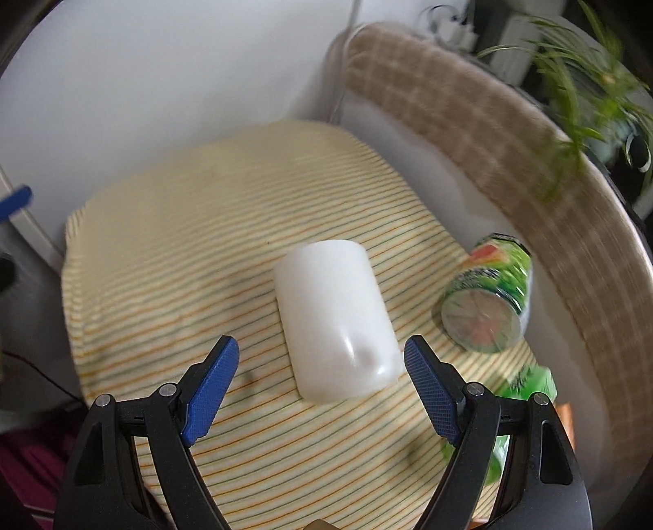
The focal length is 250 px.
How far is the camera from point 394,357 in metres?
0.139

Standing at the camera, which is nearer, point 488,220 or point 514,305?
point 514,305

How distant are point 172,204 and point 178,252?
0.069 metres

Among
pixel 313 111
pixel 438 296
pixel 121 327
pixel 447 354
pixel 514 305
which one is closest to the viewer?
pixel 514 305

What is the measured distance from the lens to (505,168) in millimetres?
219

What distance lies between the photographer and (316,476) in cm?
14.6

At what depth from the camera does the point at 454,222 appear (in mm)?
321

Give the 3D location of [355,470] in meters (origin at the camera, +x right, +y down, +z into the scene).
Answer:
(0.027, 0.158, 0.151)

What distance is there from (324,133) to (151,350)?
37.9 cm

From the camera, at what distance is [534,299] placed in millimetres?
240

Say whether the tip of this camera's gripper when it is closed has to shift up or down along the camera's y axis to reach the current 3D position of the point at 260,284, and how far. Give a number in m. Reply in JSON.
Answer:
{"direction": "up", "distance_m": 0.024}

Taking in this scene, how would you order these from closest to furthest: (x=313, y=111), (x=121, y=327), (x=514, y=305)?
(x=514, y=305)
(x=121, y=327)
(x=313, y=111)

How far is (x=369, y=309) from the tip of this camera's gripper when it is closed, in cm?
3.5

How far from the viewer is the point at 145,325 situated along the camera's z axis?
0.589ft

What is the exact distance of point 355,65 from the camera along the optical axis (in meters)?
0.321

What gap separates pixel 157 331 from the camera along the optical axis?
0.592 feet

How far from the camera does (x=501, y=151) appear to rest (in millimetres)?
212

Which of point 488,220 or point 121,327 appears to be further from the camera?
point 488,220

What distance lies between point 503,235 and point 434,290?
0.099 m

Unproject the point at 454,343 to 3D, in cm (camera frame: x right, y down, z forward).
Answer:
(13.3, 7.3, 21.9)

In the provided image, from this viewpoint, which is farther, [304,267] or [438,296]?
[438,296]

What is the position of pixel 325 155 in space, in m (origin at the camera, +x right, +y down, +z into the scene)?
(0.006, -0.165, 0.330)

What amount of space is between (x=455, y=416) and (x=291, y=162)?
32.2 centimetres

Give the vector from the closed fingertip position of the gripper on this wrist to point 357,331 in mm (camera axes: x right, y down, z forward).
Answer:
(19, -2, 9)

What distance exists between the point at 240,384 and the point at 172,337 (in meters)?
0.072

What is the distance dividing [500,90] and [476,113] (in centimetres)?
4.8

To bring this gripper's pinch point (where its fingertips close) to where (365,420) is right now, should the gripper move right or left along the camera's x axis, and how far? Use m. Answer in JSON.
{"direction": "right", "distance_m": 0.034}
